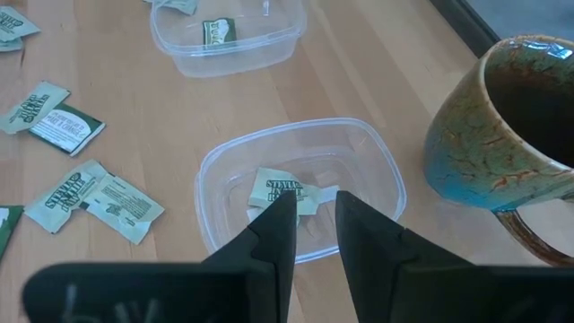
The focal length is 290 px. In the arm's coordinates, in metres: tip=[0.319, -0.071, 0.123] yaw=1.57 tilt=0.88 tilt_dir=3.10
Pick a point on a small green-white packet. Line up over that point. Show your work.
Small green-white packet: at (66, 128)
Going straight down, the gripper lands at: (292, 270)
Gap right in the picture: about -0.207 m
Gap up in the picture: about 0.119 m
Picture right, in the arm's axes = (cos(yaw), sin(yaw)) = (cos(1.57), sin(1.57)) = (0.001, 1.000)
Picture up, in the arm's axes = (-sin(yaw), cos(yaw)) = (-1.000, 0.001)
Move = gap right * picture right + gap up * picture up = -0.207 * (0.001, 1.000) + 0.119 * (-1.000, 0.001) = (-0.119, -0.207) m
Goal = tip + move = (0.319, -0.071) + (-0.119, -0.207) = (0.200, -0.278) m
Length of the move = sqrt((-0.119)^2 + (-0.207)^2) = 0.239 m
Lined up already (within 0.02 m)? 0.239 >= 0.02, so no
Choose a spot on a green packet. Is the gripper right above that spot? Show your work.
Green packet: at (220, 34)
Going straight down, the gripper lands at: (292, 270)
Gap right in the picture: about -0.080 m
Gap up in the picture: about 0.242 m
Picture right, in the arm's axes = (cos(yaw), sin(yaw)) = (cos(1.57), sin(1.57)) = (0.001, 1.000)
Picture up, in the arm's axes = (-sin(yaw), cos(yaw)) = (-1.000, 0.001)
Move = gap right * picture right + gap up * picture up = -0.080 * (0.001, 1.000) + 0.242 * (-1.000, 0.001) = (-0.242, -0.080) m
Goal = tip + move = (0.319, -0.071) + (-0.242, -0.080) = (0.077, -0.151) m
Length of the move = sqrt((-0.242)^2 + (-0.080)^2) = 0.255 m
Lined up (within 0.02 m)? 0.255 >= 0.02, so no
